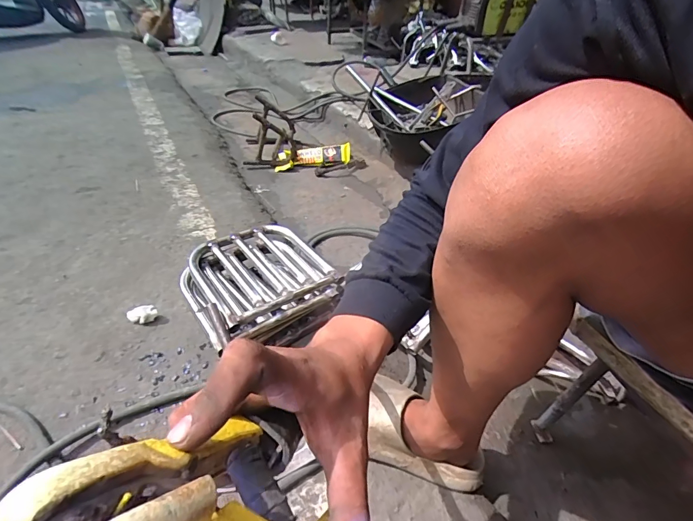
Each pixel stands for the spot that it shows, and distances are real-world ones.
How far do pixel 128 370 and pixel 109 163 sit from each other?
0.95 m

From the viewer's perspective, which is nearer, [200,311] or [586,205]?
[586,205]

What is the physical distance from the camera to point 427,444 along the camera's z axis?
0.52 meters

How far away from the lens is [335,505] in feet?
0.65

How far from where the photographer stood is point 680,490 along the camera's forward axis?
620 mm

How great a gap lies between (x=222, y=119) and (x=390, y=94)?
3.175 ft

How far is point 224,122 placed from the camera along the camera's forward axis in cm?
184.2

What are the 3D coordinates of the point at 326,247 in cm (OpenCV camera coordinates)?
(-5.8, -3.7, 110.1)

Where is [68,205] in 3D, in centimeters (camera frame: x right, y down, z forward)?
(-79.5, -15.6, 109.3)

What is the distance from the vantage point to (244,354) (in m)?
0.18

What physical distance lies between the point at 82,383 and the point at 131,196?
67.8cm

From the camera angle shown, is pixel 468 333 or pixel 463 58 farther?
pixel 463 58

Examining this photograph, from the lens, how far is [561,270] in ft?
0.83

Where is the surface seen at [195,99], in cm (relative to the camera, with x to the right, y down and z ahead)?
(-82.4, -87.6, 208.0)

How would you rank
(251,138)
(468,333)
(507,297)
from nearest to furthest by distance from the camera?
(507,297), (468,333), (251,138)

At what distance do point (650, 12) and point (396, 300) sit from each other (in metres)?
0.23

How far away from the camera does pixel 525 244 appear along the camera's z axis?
0.789 ft

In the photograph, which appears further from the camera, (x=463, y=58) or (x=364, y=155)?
(x=463, y=58)

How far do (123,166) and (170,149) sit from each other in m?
0.20

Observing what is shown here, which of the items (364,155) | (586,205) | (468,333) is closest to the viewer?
(586,205)

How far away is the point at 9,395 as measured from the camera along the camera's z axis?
0.63m

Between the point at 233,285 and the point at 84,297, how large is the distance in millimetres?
332

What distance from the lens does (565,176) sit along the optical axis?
0.20 m
